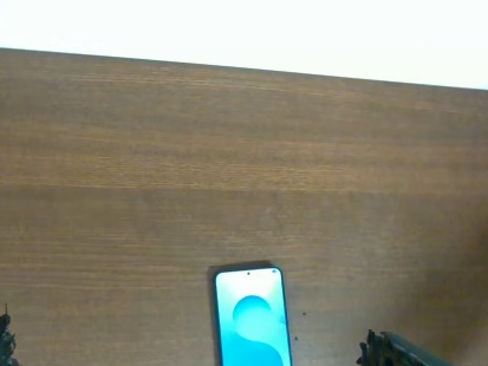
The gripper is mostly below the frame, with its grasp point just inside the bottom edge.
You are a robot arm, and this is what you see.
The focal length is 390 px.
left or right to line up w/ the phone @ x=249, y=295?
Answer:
Right
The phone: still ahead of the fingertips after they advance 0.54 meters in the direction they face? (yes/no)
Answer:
No
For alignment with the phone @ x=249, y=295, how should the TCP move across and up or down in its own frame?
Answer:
Right 0.058 meters, down 0.183 meters
